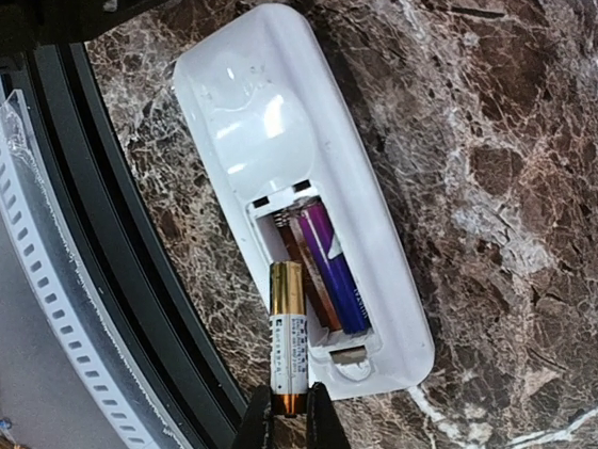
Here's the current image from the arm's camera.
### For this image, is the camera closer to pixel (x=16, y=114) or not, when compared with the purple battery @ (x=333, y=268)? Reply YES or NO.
NO

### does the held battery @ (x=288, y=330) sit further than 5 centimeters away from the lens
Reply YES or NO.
YES

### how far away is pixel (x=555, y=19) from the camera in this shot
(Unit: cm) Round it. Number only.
8

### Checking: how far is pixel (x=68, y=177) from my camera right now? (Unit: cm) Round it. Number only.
16

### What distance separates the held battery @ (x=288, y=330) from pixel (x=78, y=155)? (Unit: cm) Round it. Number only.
13

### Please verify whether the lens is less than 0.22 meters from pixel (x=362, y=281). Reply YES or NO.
YES

